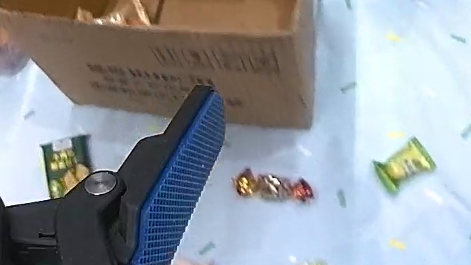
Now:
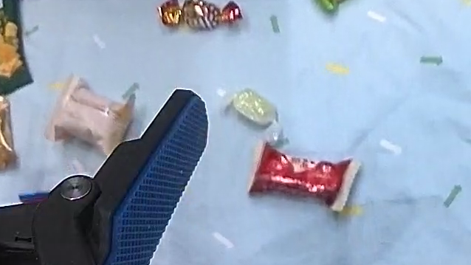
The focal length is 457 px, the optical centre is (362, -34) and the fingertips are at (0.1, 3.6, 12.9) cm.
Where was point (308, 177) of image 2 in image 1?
out of view
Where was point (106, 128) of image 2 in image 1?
out of view
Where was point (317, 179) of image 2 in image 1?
out of view
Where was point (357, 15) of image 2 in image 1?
[417, 195]
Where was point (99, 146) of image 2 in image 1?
out of view
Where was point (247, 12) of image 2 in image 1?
[317, 187]
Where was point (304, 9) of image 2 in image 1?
[369, 185]
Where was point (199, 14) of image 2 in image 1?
[273, 189]
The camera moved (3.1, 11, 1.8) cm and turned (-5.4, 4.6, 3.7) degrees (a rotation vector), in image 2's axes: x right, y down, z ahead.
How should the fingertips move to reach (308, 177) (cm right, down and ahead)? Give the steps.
In image 1: out of view, so can't triangulate
Estimated depth ≈ 23.7 cm
Right of the camera ≈ -3.0 cm
Down from the camera ≈ 11.9 cm
From the fingertips = (right, down, depth) − fingertips = (-3.0, 11.9, 23.7) − (0.1, 3.6, 12.9) = (-3.1, 8.3, 10.8) cm
Between the fingers? no
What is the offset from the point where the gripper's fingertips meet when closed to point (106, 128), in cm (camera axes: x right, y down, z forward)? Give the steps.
In image 1: out of view, so can't triangulate
Estimated depth ≈ 23.4 cm
Right of the camera ≈ -15.6 cm
Down from the camera ≈ 9.9 cm
From the fingertips = (right, down, depth) − fingertips = (-15.6, 9.9, 23.4) − (0.1, 3.6, 12.9) = (-15.7, 6.3, 10.5) cm
Between the fingers? no
